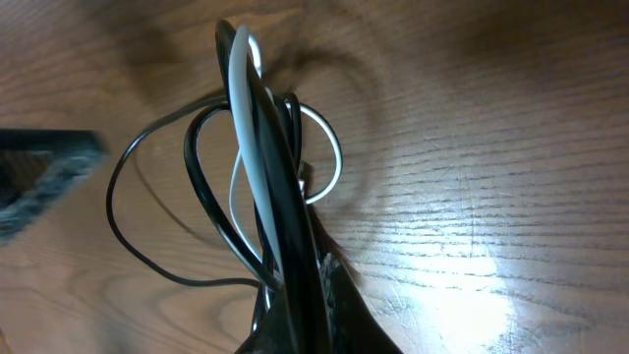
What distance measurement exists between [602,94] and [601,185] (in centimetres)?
3.8

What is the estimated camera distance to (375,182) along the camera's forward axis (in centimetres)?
18.2

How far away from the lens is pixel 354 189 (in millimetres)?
190

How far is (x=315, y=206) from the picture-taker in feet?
0.680

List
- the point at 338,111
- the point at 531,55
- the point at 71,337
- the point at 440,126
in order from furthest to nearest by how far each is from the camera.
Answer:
the point at 71,337 > the point at 338,111 > the point at 440,126 > the point at 531,55

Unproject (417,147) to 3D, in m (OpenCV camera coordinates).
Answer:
(0.055, -0.014, 0.165)

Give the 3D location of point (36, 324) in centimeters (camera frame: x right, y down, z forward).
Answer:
(-51.4, 28.0, 59.2)

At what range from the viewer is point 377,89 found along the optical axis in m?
0.166

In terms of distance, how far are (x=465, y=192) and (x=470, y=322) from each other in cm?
7.8

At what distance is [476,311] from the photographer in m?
0.176

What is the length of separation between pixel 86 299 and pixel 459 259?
19.38 inches

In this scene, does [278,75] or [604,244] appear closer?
[604,244]

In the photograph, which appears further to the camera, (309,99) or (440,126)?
(309,99)

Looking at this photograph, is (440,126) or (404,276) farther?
(404,276)

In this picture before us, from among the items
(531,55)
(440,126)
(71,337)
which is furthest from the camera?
(71,337)

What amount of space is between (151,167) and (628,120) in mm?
306

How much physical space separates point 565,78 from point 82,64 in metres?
0.353

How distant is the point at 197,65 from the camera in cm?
22.0

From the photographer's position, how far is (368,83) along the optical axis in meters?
0.168

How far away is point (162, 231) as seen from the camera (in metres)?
0.299

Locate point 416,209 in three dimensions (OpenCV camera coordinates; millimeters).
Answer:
(58, 19, 176)

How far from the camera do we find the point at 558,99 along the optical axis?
0.132 m

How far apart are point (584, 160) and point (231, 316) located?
27.6 cm
